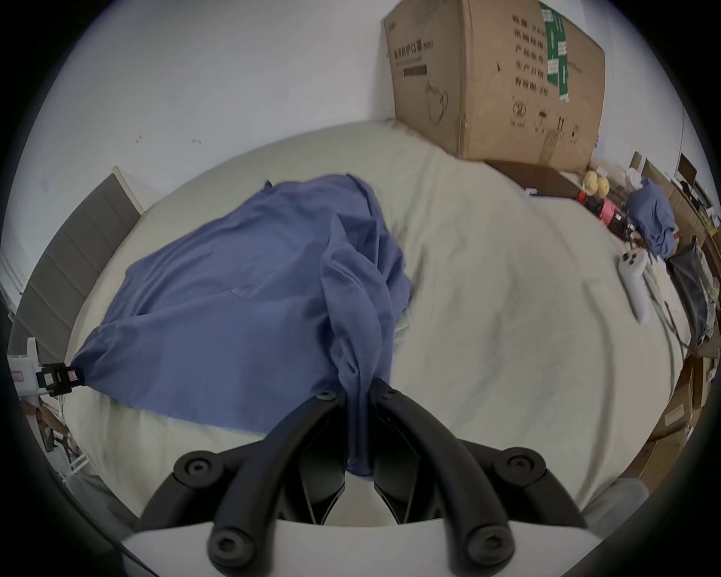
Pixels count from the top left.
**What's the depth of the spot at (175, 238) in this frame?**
36.4 centimetres

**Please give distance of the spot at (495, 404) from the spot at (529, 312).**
9.9 centimetres

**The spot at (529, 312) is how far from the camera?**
16.8 centimetres

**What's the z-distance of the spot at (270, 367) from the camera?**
16.2 centimetres

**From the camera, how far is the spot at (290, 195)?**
27.8 centimetres

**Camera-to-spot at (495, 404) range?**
13.1 centimetres

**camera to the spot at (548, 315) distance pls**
16.2 centimetres

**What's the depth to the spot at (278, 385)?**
15.3 centimetres

